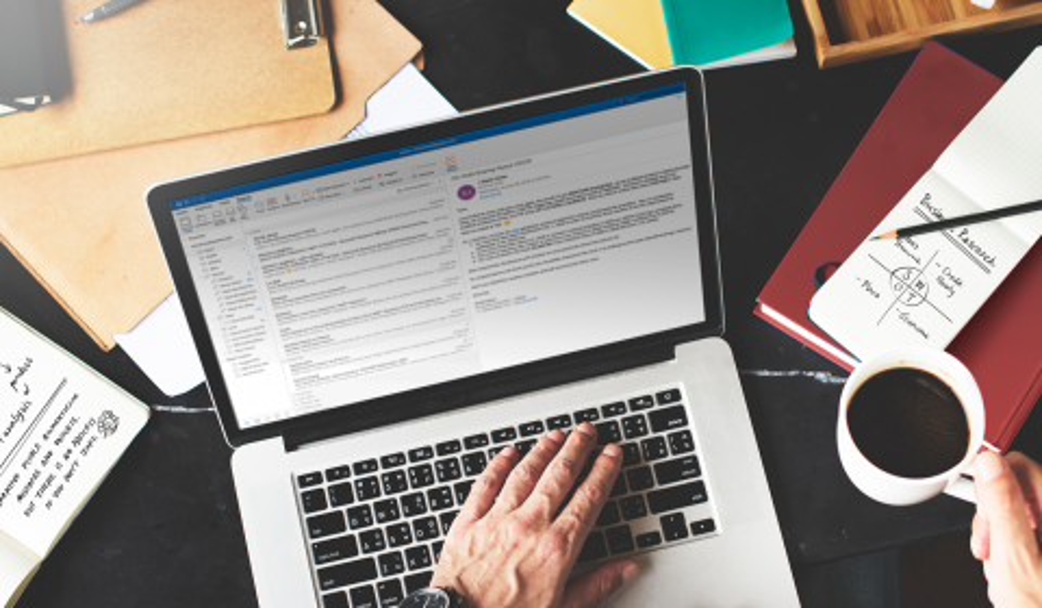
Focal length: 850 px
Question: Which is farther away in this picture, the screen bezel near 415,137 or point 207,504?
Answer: point 207,504

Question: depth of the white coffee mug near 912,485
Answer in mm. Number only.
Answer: 459

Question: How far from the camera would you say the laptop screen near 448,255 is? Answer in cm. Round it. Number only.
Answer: 49

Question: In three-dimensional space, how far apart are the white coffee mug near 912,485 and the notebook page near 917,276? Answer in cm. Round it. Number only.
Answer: 14

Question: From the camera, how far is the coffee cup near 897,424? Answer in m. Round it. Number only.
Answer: 0.49

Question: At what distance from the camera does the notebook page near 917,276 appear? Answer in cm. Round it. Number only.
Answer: 52

